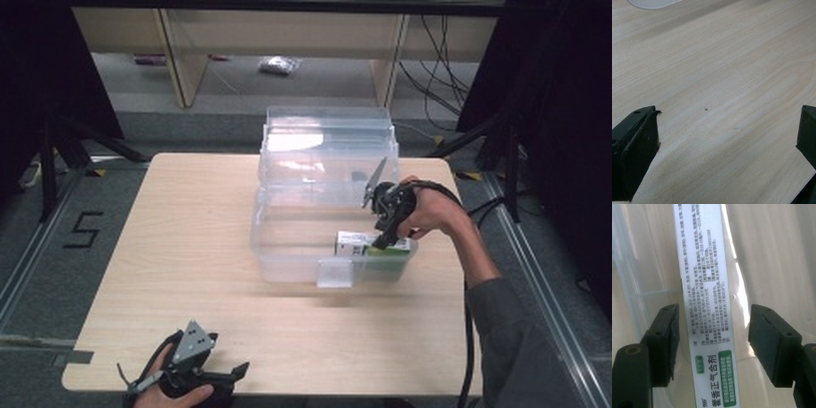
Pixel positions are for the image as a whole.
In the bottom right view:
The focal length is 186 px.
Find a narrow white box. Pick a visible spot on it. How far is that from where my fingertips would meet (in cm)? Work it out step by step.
Where the fingertips would meet: pixel (712, 316), depth ≈ 11.2 cm
Narrow white box: pixel (706, 289), depth ≈ 10.9 cm
Ahead = object depth − fingertip depth = 10.9 − 11.2 = -0.3 cm
Right of the fingertips ≈ -0.3 cm
Down from the fingertips ≈ -1.6 cm
Distance = √(ahead² + right² + down²) = √((-0.3)² + (-0.3)² + (-1.6)²) = 1.7 cm
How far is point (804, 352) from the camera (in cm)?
6.7
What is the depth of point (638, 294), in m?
0.205
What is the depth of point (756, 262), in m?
0.205
